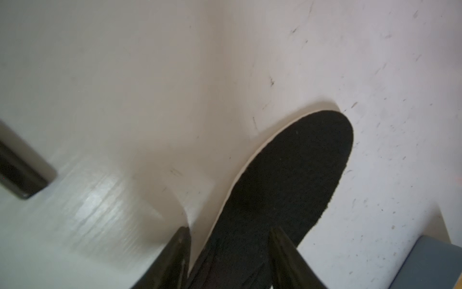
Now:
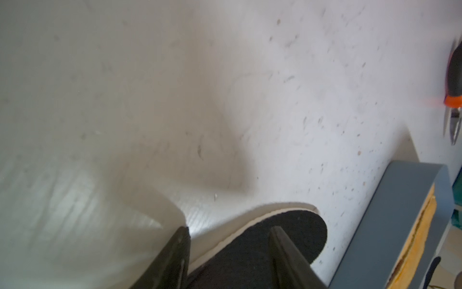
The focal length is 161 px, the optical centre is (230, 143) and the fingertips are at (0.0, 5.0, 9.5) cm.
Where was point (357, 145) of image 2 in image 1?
[391, 221]
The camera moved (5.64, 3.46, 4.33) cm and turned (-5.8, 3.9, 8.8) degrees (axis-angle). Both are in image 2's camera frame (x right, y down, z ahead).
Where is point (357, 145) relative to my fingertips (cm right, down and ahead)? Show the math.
Same point in image 1: (391, 221)
Lens distortion: small, but non-square pixels can throw off triangulation
Depth ≈ 16.8 cm
Right of the camera = (x - centre x) · depth / focal length = (357 - 230) · 16.8 / 161 = 13.3 cm
Down from the camera = (y - centre y) · depth / focal length = (145 - 143) · 16.8 / 161 = 0.2 cm
From the fingertips = (right, down, depth) - fingertips = (13.3, 0.2, 16.8) - (0.0, 5.0, 9.5) = (13.3, -4.8, 7.3) cm
Between the fingers? no
